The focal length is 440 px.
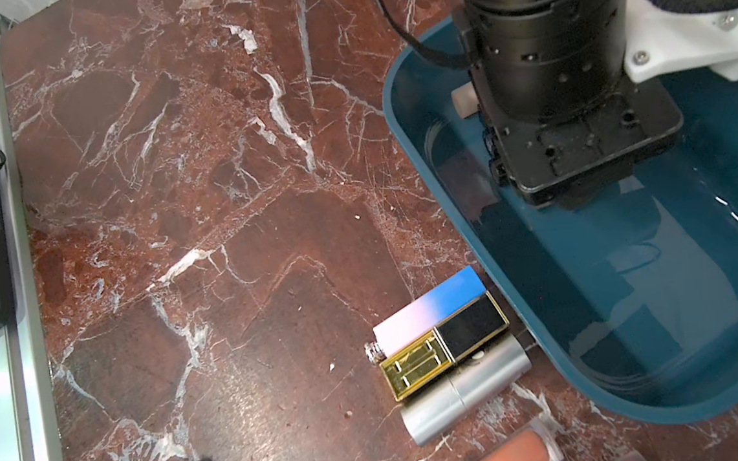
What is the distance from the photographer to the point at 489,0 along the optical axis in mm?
140

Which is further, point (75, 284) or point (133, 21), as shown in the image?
point (133, 21)

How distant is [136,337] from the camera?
0.329 meters

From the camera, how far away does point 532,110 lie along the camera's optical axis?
0.575 ft

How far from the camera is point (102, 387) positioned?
0.321 meters

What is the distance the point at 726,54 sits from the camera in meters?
0.169

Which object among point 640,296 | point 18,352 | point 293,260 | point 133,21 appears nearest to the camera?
point 640,296

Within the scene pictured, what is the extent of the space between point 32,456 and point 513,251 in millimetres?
339

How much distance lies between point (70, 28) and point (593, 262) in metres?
0.565

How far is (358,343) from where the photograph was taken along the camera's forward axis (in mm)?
279

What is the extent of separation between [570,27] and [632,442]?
198 millimetres

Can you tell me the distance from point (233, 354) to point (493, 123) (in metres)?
0.218

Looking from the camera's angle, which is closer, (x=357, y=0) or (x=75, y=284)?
(x=75, y=284)

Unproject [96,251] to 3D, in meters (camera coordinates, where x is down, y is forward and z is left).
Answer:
(0.016, 0.372, 0.212)

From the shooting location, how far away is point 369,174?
0.327 meters

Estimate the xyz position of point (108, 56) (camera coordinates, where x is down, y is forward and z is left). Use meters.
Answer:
(-0.162, 0.473, 0.256)

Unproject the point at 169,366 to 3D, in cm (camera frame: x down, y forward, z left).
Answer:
(8.6, 31.2, 13.2)

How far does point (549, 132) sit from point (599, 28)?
4.4cm

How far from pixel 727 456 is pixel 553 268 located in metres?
0.123

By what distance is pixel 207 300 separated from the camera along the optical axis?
32.5 centimetres

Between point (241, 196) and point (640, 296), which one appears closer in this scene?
point (640, 296)

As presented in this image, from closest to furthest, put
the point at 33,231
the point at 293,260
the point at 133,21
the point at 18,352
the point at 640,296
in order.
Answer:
the point at 640,296, the point at 293,260, the point at 18,352, the point at 33,231, the point at 133,21

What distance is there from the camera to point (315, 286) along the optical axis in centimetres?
30.4
